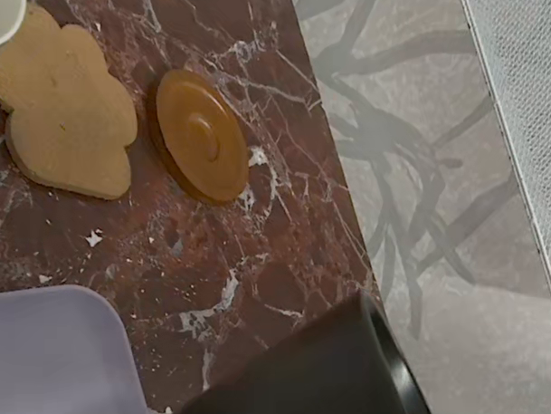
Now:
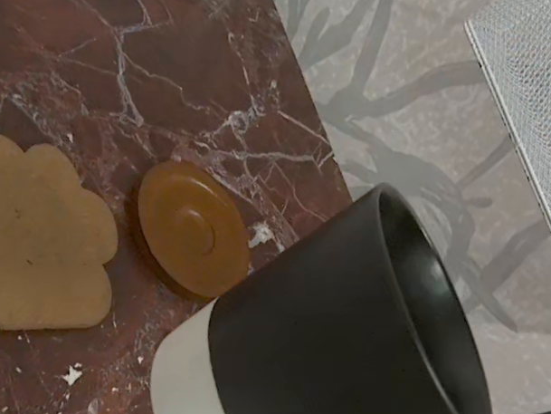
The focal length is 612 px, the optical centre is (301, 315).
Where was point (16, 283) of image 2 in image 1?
[50, 143]
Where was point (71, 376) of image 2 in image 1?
[93, 239]
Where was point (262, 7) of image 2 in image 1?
out of view
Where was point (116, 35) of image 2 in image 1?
out of view
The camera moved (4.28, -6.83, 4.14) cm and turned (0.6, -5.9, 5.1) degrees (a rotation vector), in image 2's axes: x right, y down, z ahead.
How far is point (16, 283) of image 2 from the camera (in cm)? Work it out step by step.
In image 1: (50, 143)
Lens distortion: small, but non-square pixels can throw off triangulation
Depth ~ 36.7 cm
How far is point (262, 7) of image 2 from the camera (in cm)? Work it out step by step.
In image 1: out of view, so can't triangulate
Depth ~ 69.1 cm
